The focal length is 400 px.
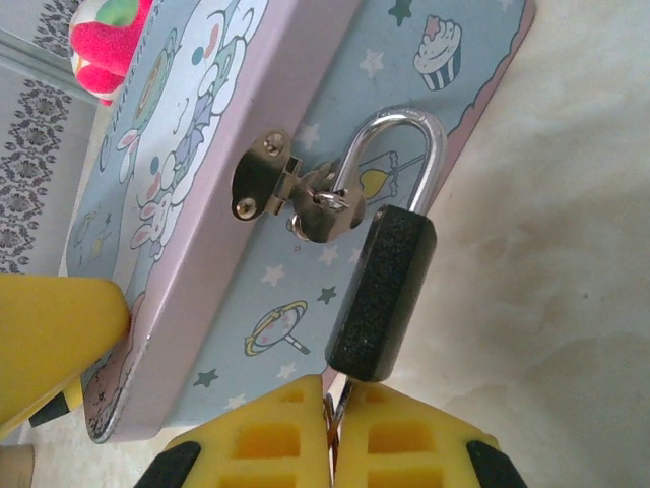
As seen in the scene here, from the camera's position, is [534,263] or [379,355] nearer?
[379,355]

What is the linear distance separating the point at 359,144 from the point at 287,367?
78 millimetres

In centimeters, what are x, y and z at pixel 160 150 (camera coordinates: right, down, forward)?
(-4.8, -2.9, 11.7)

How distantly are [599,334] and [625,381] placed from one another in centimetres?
1.1

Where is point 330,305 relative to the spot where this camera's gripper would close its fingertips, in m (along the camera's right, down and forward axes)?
(0.001, -0.016, 0.039)

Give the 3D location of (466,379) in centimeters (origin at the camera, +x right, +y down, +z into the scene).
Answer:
(4.0, 3.7, 11.2)

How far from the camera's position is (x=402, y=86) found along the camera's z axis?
10.5 cm

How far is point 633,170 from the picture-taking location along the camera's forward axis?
0.309ft

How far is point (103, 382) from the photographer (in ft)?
0.376

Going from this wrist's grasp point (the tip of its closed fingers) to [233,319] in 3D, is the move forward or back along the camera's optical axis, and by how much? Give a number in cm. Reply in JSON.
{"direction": "forward", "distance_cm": 1.8}

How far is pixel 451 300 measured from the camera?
12.1 cm

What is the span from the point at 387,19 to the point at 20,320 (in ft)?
0.348

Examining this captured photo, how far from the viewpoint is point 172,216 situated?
0.101 metres

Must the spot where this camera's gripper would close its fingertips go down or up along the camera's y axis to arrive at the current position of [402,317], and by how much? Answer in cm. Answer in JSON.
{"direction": "up", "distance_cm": 2.3}

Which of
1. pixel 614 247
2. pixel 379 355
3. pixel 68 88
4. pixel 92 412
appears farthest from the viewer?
pixel 68 88

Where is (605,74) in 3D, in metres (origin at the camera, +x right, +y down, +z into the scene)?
(0.073, -0.045, 0.103)

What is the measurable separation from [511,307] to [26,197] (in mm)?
767

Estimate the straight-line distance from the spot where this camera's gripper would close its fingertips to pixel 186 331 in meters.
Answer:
0.040

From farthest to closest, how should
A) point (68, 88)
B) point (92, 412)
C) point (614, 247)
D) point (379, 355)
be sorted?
point (68, 88) > point (92, 412) > point (614, 247) > point (379, 355)

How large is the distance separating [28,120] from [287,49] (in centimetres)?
78.0

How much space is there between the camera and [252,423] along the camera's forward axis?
0.232 ft

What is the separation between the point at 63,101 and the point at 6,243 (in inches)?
10.66

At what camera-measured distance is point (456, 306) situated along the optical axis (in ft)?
0.392

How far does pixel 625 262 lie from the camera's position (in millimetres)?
91

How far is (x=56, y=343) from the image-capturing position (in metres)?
0.088

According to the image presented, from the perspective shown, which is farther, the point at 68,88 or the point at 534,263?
the point at 68,88

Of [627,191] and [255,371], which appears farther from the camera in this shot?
[255,371]
